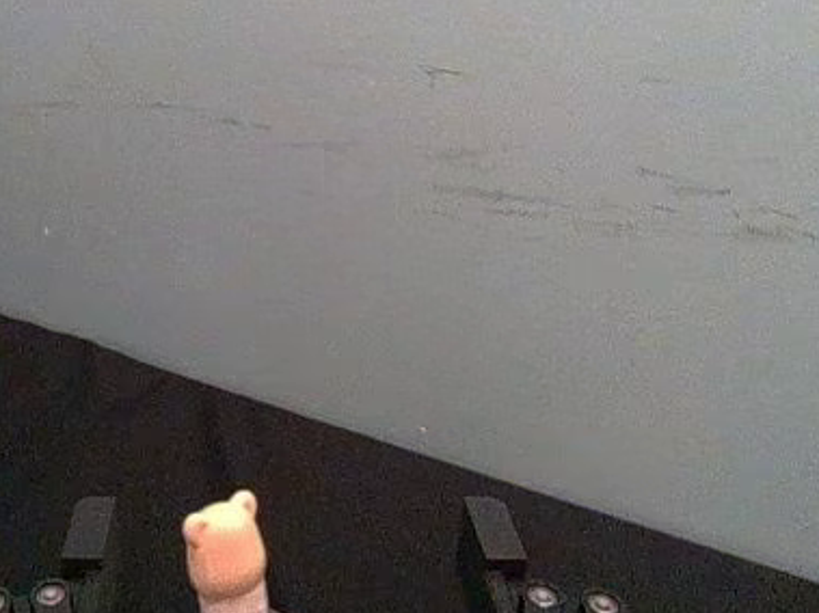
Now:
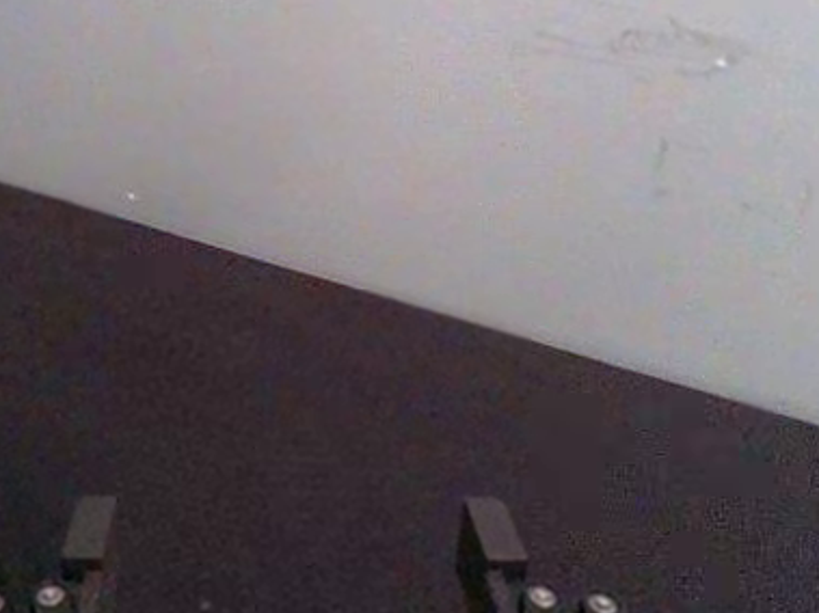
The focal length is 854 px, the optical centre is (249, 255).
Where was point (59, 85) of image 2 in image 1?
[354, 328]
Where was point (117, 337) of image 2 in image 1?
[437, 593]
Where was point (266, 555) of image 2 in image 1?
out of view
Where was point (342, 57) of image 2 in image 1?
[644, 308]
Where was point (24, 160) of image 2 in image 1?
[318, 393]
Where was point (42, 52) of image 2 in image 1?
[338, 299]
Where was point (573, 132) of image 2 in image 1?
out of view
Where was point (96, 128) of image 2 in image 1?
[389, 367]
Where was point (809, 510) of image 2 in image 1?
out of view
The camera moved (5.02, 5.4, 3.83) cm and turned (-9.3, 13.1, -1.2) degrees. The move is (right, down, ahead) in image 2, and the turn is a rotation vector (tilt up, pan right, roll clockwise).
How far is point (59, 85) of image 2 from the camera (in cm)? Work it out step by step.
Same point in image 1: (354, 328)
Lens distortion: small
Corrected for the turn = (354, 328) rotated by (9.3, -13.1, 1.2) degrees = (157, 189)
Disparity in y = 189 - 85 = 104 px
Pixels from centre = 189 - 255 = -66 px
Depth = (focal length × move down - pixels from centre × move ahead) / disparity = (854 × 5.4 - (-66) × 3.83) / 104 = (4611.6 - (-252.78)) / 104 = 4864.38 / 104 = 46.8 cm
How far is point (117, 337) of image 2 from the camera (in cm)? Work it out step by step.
Same point in image 1: (437, 593)
Lens distortion: small
Corrected for the turn = (437, 593) rotated by (9.3, -13.1, 1.2) degrees = (229, 437)
Disparity in x = 229 - 117 = 112 px
Pixels from centre = 229 - 249 = -20 px
Depth = (focal length × move right - pixels from centre × move ahead) / disparity = (854 × 5.02 - (-20) × 3.83) / 112 = (4287.08 - (-76.6)) / 112 = 4363.68 / 112 = 39.0 cm
